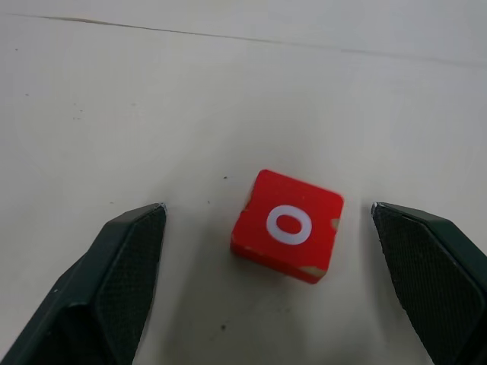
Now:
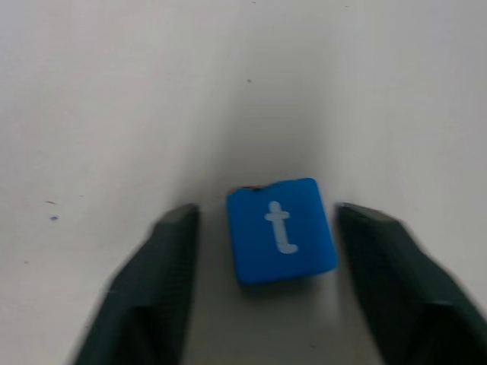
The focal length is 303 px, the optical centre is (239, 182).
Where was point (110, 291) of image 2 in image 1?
on the gripper
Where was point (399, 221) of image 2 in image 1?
on the gripper
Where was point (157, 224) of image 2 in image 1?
on the gripper
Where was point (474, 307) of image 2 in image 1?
on the gripper
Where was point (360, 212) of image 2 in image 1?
on the gripper
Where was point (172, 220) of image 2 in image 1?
on the gripper
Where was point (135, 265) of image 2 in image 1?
on the gripper
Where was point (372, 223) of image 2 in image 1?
on the gripper
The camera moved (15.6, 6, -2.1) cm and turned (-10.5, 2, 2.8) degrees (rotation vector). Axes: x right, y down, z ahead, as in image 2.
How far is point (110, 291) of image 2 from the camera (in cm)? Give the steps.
Same point in image 1: it moves with the camera, so can't triangulate
Depth ≈ 6.5 cm
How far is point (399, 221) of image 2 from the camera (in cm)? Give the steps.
Same point in image 1: it moves with the camera, so can't triangulate
Depth ≈ 8.0 cm
